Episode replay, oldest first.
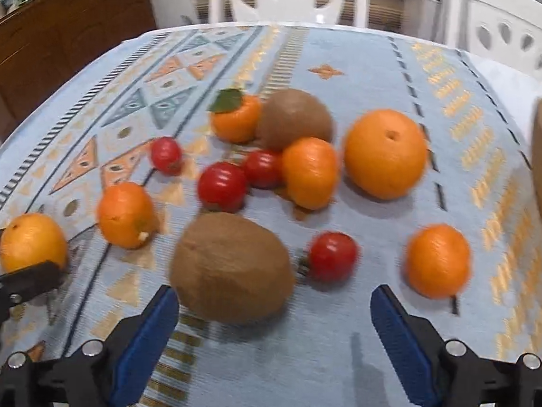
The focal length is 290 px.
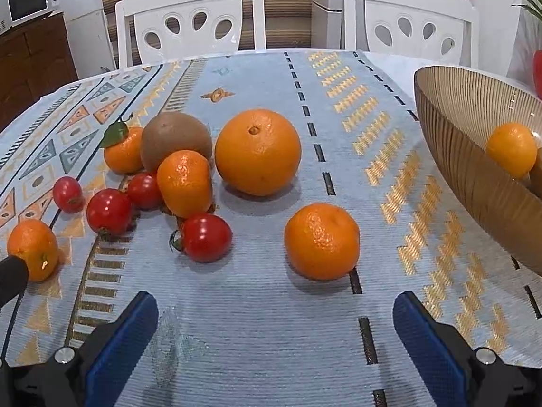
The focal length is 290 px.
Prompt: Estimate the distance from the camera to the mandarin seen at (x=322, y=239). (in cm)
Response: 14.3

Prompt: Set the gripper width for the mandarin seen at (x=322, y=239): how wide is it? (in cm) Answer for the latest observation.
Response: 4.0

